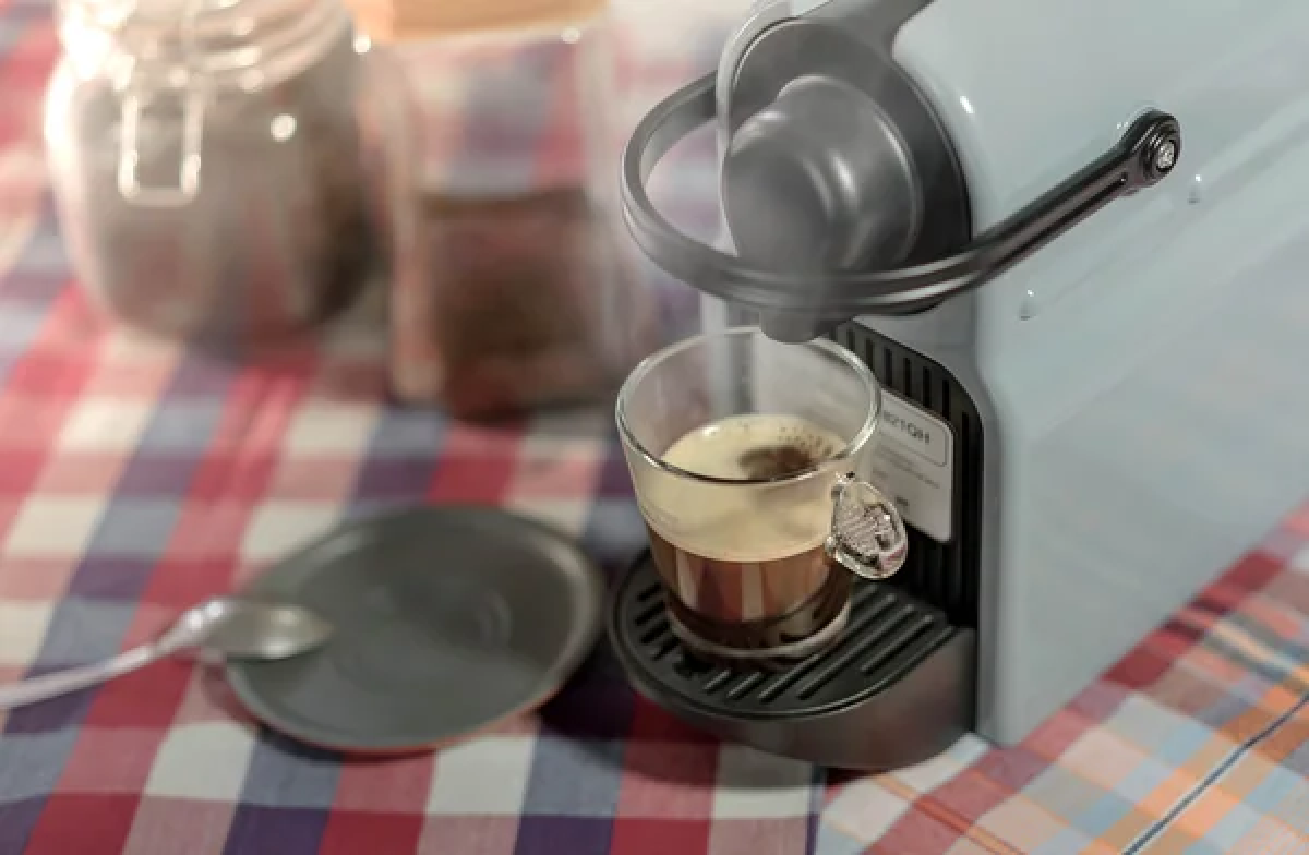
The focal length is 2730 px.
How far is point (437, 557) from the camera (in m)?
0.871
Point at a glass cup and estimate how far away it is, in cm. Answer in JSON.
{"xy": [758, 489], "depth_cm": 72.9}
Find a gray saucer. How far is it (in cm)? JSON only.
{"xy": [424, 629], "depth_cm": 84.1}
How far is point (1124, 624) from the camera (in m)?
0.806
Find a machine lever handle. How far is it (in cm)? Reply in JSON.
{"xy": [878, 284], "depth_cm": 67.1}
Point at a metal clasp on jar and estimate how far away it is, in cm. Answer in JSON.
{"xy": [162, 114], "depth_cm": 93.0}
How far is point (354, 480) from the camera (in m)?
0.917
